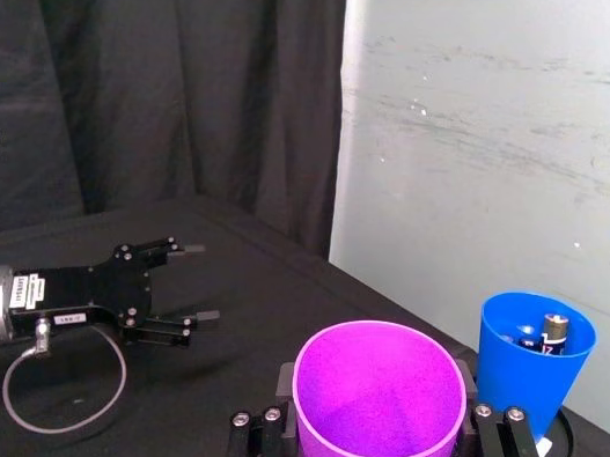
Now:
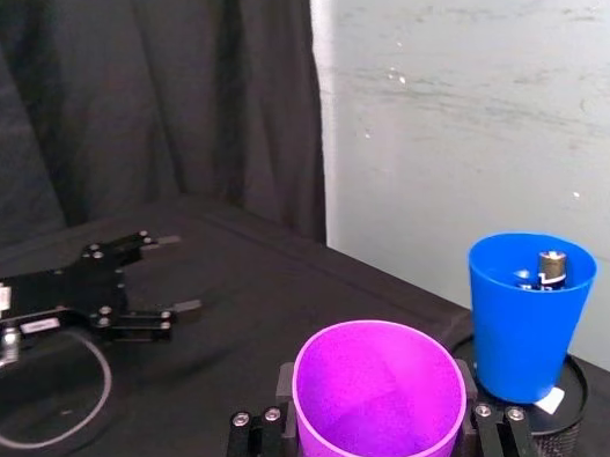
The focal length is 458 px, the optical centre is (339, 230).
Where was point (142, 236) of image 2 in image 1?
[170, 242]
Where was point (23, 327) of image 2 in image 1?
[54, 319]
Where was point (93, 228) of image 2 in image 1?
[111, 218]
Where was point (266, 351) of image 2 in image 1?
[270, 363]
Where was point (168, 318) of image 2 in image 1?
[189, 325]
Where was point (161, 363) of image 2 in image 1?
[170, 363]
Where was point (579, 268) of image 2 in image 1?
[579, 335]
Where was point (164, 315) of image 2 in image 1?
[186, 322]
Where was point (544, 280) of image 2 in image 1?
[546, 340]
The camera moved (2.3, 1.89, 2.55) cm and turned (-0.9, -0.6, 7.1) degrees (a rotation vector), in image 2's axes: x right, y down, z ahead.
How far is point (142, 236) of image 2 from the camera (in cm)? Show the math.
In image 1: (170, 242)
Lens distortion: small
Without the rotation = (170, 242) rotated by (0.9, 0.6, -7.1) degrees = (178, 255)
Parallax in x = 178 - 142 = 36 px
Pixels from centre = 178 - 339 = -161 px
Depth = (focal length * move right - pixels from centre * move ahead) / parallax = (458 * 2.3 - (-161) * 2.55) / 36 = (1053.4 - (-410.55)) / 36 = 1463.95 / 36 = 40.7 cm
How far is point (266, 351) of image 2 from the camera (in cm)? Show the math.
In image 1: (270, 363)
Lens distortion: small
Without the rotation = (270, 363) rotated by (0.9, 0.6, -7.1) degrees = (292, 362)
Parallax in x = 292 - 266 = 26 px
Pixels from centre = 292 - 339 = -47 px
Depth = (focal length * move right - pixels from centre * move ahead) / parallax = (458 * 2.3 - (-47) * 2.55) / 26 = (1053.4 - (-119.85)) / 26 = 1173.25 / 26 = 45.1 cm
